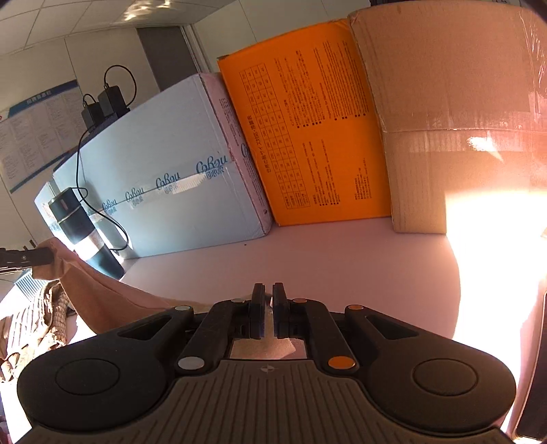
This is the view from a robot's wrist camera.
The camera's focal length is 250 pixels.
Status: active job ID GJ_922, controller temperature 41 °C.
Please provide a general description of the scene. A black gripper reaches over a pinkish tabletop, with brownish fabric stretched out in front of it. Several boxes stand along the back, including a pale one, an orange one and a brown cardboard one. Dark cables and a cylindrical object are visible toward the left.
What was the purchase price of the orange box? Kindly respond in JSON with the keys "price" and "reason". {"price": null, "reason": "The purchase price cannot be determined from the photo."}
Next: the pink table at pixel <342, 266> or pixel <128, 188>, which is closer to the camera? Return JSON. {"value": "pink table at pixel <342, 266>"}
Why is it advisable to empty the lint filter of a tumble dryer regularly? Accumulated lint restricts airflow and may create a fire hazard.
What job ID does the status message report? GJ_922
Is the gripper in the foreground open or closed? Closed, or very nearly so.
